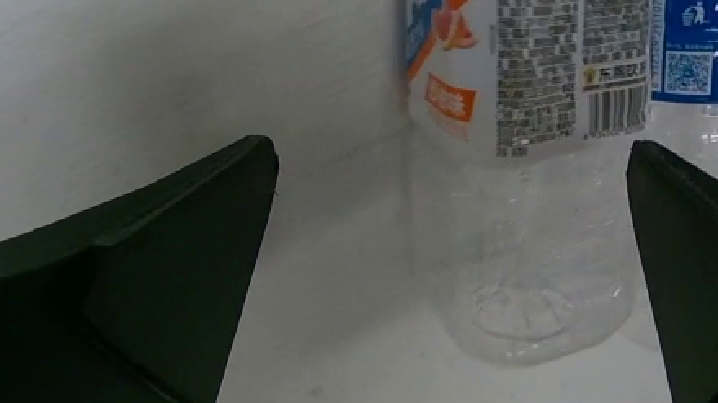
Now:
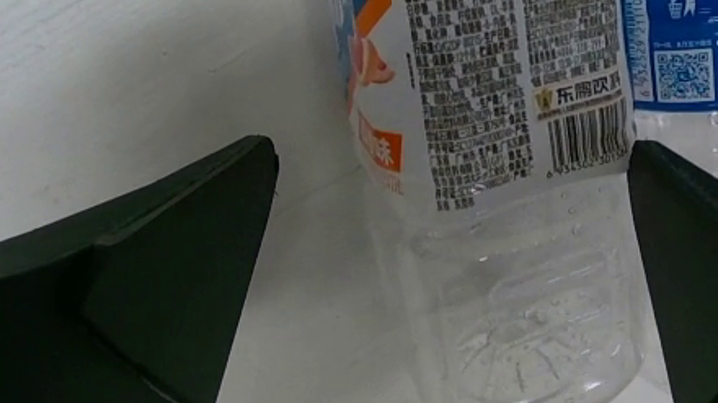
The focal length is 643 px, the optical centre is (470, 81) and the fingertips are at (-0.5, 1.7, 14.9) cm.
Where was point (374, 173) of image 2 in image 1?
[439, 125]
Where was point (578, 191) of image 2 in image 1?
[604, 154]
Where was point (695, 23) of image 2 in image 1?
[702, 31]
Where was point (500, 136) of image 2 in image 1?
[554, 100]
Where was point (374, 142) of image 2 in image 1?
[447, 98]
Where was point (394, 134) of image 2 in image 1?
[469, 91]
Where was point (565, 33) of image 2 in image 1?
[611, 25]
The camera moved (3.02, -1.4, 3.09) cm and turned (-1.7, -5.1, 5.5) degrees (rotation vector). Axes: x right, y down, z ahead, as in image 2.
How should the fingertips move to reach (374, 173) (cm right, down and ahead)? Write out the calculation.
In image 1: (439, 125)
Lens distortion: small
Corrected for the turn = (439, 125) rotated by (1.7, 5.1, -5.5) degrees = (500, 106)
Parallax in x = 500 - 374 = 126 px
Pixels from centre = 500 - 470 = 30 px
Depth = (focal length * move right - pixels from centre * move ahead) / parallax = (643 * 3.02 - 30 * 3.09) / 126 = (1941.86 - 92.7) / 126 = 1849.16 / 126 = 14.7 cm
Right of the camera = (x - centre x) * depth / focal length = (374 - 470) * 14.7 / 643 = -2.2 cm
Down from the camera = (y - centre y) * depth / focal length = (173 - 81) * 14.7 / 643 = 2.1 cm
Offset = (right, down, depth) - fingertips = (-2.2, 2.1, 14.7) - (-0.5, 1.7, 14.9) = (-1.7, 0.4, -0.2) cm
Would the fingertips close on that exact spot? yes
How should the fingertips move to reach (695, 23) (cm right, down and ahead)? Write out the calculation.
In image 1: (702, 31)
Lens distortion: small
Corrected for the turn = (702, 31) rotated by (1.7, 5.1, -5.5) degrees = (763, -16)
Parallax in x = 763 - 695 = 68 px
Pixels from centre = 763 - 470 = 293 px
Depth = (focal length * move right - pixels from centre * move ahead) / parallax = (643 * 3.02 - 293 * 3.09) / 68 = (1941.86 - 905.37) / 68 = 1036.49 / 68 = 15.2 cm
Right of the camera = (x - centre x) * depth / focal length = (695 - 470) * 15.2 / 643 = 5.3 cm
Down from the camera = (y - centre y) * depth / focal length = (23 - 81) * 15.2 / 643 = -1.4 cm
Offset = (right, down, depth) - fingertips = (5.3, -1.4, 15.2) - (-0.5, 1.7, 14.9) = (5.8, -3.1, 0.3) cm
Would the fingertips close on that exact spot? no
